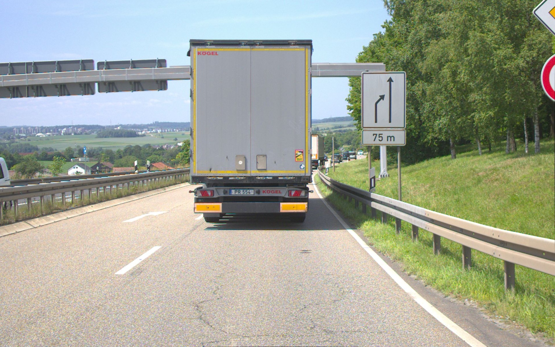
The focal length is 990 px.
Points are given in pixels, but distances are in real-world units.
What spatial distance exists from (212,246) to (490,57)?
24254mm

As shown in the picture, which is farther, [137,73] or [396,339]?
[137,73]

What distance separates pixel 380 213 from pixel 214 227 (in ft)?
15.1

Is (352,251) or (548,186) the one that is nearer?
(352,251)

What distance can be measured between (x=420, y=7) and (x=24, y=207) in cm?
4038

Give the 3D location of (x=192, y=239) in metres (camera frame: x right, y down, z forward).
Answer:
(-1.57, 1.30, 18.58)

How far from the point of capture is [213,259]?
15.0 metres

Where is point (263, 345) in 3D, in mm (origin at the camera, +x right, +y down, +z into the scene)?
(-99, 1426, 8120)

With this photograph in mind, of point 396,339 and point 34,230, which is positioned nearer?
point 396,339

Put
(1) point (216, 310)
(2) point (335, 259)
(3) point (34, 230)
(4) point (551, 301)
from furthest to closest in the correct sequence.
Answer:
1. (3) point (34, 230)
2. (2) point (335, 259)
3. (1) point (216, 310)
4. (4) point (551, 301)

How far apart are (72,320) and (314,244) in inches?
346

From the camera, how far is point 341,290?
11567mm

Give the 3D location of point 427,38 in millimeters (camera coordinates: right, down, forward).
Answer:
(8675, -7447, 56561)

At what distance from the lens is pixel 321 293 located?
11.2 meters

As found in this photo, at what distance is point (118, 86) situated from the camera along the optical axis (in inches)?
2232

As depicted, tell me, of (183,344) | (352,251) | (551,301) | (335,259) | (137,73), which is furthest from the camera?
(137,73)

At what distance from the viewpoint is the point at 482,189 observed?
1303 inches

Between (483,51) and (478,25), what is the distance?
1845 millimetres

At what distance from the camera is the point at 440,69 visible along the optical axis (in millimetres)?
52498

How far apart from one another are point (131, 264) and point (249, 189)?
9.52 meters

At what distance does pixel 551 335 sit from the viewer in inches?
328

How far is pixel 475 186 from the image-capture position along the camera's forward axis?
113 ft

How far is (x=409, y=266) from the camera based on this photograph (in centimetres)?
1358
